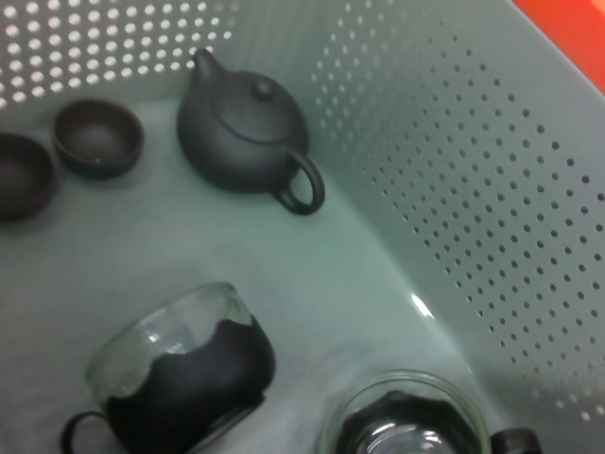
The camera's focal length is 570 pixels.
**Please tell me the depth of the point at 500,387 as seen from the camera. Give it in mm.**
331

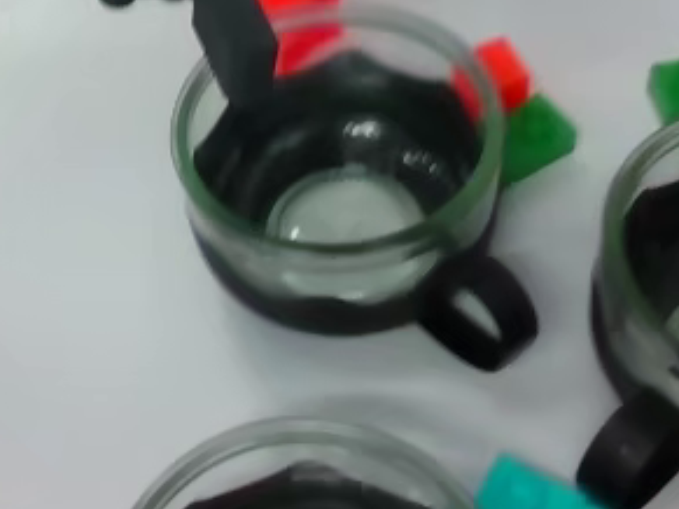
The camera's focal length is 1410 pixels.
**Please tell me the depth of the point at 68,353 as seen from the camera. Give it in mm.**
349

